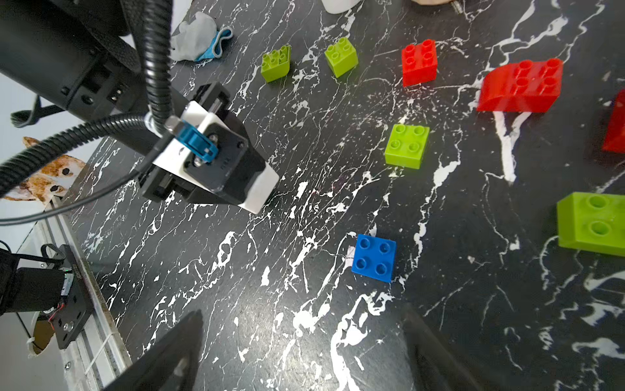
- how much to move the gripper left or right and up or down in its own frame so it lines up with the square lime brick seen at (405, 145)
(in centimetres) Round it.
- To line the gripper up with the square lime brick seen at (405, 145) in its own frame, it should move 9 centimetres to the right and 4 centimetres up.
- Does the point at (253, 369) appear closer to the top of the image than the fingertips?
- No.
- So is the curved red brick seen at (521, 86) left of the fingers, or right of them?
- From the hand's current position, the curved red brick seen at (521, 86) is to the right.
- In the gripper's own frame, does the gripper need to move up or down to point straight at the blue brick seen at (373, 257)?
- In the tool frame, pointing straight at the blue brick seen at (373, 257) requires the gripper to move down.
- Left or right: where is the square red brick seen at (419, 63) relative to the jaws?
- The side of the gripper that the square red brick seen at (419, 63) is on is the right.
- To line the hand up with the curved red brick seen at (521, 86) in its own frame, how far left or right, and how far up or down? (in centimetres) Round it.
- To line the gripper up with the curved red brick seen at (521, 86) in its own frame, it should move 17 centimetres to the right and 8 centimetres up.
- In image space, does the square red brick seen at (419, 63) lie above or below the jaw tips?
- The square red brick seen at (419, 63) appears above the jaw tips in the shot.
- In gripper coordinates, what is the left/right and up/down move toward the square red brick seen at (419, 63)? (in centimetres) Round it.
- To center the square red brick seen at (419, 63) on the tool axis, the gripper moves 12 centimetres to the right and 10 centimetres up.
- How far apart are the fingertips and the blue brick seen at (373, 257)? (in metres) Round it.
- The gap from the gripper tips to the blue brick seen at (373, 257) is around 0.11 metres.
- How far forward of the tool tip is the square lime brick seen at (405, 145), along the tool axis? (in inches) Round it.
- To be level with the square lime brick seen at (405, 145), the gripper must still advance 5 inches.
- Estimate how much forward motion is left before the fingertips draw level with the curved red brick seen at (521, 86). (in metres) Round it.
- The gripper's remaining advance to be level with the curved red brick seen at (521, 86) is 0.13 metres.
